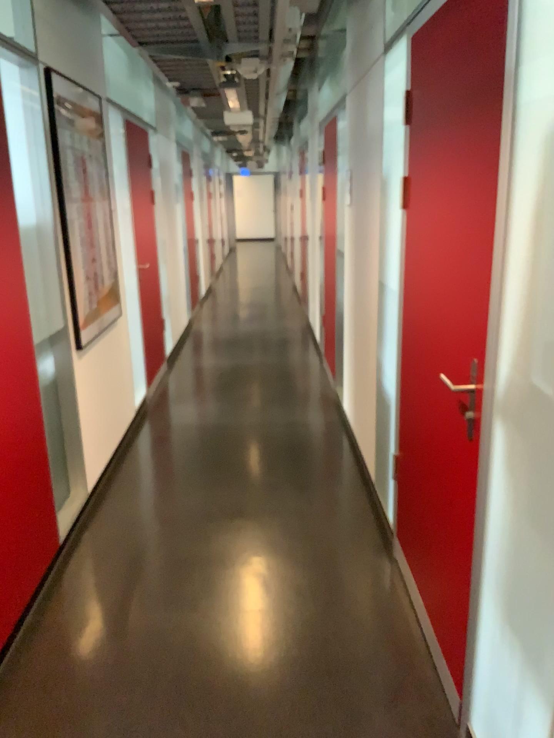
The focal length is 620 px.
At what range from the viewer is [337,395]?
4.82 metres

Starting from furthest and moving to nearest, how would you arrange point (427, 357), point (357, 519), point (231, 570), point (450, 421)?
point (357, 519) > point (231, 570) > point (427, 357) > point (450, 421)

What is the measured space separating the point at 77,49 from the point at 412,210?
2111 mm

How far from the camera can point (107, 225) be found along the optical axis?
12.2 ft

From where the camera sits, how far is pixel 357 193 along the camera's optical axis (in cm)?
333

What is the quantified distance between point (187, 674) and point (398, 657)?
28.6 inches

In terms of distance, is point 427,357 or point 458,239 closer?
point 458,239

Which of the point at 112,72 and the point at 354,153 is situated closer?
the point at 354,153

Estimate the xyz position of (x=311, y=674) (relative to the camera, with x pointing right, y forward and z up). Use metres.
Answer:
(0.12, 2.10, -1.06)

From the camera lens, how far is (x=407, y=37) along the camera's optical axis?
2.42 m

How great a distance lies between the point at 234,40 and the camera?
3.16 m

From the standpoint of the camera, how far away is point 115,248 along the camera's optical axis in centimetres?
391

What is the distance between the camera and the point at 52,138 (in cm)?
276

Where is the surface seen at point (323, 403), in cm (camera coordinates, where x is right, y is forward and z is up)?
(36, 478, -33)

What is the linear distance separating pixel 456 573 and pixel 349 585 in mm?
791

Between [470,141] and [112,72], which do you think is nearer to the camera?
[470,141]

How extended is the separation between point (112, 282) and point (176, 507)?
4.82 feet

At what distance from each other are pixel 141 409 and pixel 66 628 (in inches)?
98.4

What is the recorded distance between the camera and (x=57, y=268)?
283cm

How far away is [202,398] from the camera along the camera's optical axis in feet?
16.4

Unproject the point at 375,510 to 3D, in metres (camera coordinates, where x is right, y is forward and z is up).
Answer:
(0.50, 3.16, -0.76)

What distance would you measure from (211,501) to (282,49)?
2441 mm

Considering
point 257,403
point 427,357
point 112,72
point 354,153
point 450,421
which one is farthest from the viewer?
point 257,403
